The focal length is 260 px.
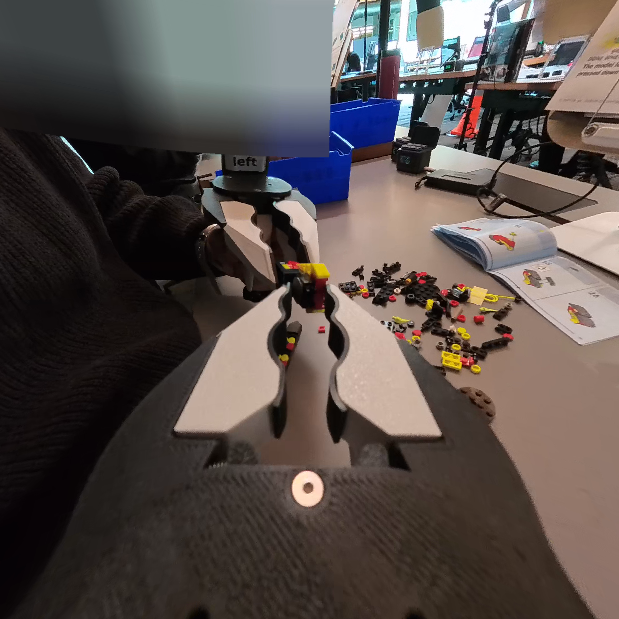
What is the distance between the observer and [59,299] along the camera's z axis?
19.3 cm

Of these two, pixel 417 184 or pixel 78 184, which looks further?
pixel 417 184

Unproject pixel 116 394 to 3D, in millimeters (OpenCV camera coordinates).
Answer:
(-140, 62, 189)

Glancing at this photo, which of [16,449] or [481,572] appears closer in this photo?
[481,572]

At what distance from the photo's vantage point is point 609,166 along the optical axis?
1635 millimetres

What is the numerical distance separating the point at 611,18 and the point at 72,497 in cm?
65.3

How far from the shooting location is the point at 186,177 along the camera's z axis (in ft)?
2.876

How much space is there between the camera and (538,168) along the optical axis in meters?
1.910

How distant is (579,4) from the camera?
122.9cm

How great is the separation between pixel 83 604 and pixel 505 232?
46.8 centimetres

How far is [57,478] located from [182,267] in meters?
0.272

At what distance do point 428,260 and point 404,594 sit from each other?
40.0 centimetres

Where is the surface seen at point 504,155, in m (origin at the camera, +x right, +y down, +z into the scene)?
(1.892, -1.489, 2.516)

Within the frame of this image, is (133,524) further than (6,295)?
No

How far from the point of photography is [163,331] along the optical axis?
26.3cm

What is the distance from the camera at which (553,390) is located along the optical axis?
0.735 ft

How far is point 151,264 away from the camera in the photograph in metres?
0.367
